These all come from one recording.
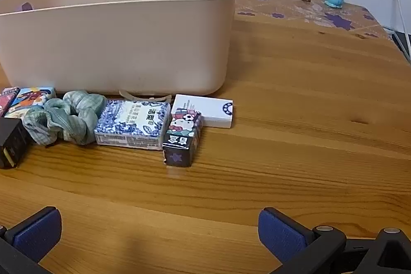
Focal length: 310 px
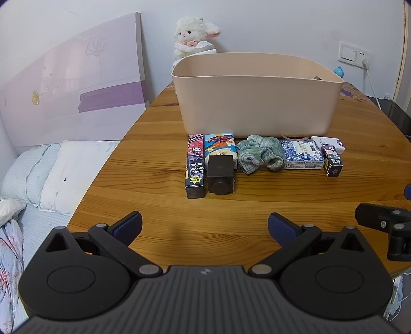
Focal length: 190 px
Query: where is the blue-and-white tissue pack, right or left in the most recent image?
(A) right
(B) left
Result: (A) right
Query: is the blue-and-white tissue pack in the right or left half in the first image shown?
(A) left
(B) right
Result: (A) left
